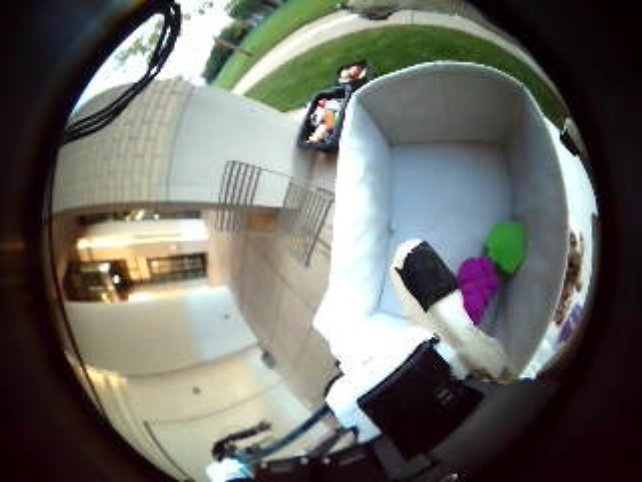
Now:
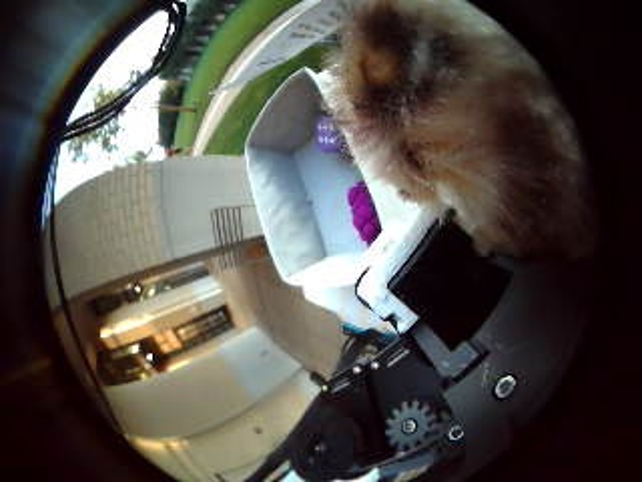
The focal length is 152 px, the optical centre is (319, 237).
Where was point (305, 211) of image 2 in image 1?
[383, 246]
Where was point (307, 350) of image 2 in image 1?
[270, 332]
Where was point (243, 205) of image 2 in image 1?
[266, 168]
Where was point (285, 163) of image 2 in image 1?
[384, 159]
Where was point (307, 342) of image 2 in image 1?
[273, 324]
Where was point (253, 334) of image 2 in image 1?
[223, 294]
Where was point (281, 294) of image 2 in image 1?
[268, 274]
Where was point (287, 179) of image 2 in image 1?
[382, 188]
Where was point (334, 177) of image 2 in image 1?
[446, 222]
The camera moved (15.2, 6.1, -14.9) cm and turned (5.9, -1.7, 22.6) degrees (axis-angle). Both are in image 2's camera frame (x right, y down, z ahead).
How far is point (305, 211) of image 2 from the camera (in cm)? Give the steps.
In image 1: (383, 246)
Lens distortion: small
Without the rotation = (383, 246) rotated by (-5.9, 1.7, -22.6) degrees = (390, 235)
Parallax in x = 390 - 305 = 85 px
Pixels from centre = 390 - 319 = 71 px
Depth = (focal length · move right - pixels from centre · move ahead) / parallax = (152 · 15.2 - 71 · (-14.9)) / 85 = (2310.4 - (-1057.9)) / 85 = 3368.3 / 85 = 39.6 cm
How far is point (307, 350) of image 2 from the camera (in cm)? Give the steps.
In image 1: (270, 332)
Lens distortion: too large to triangulate
Depth ≈ 221.9 cm
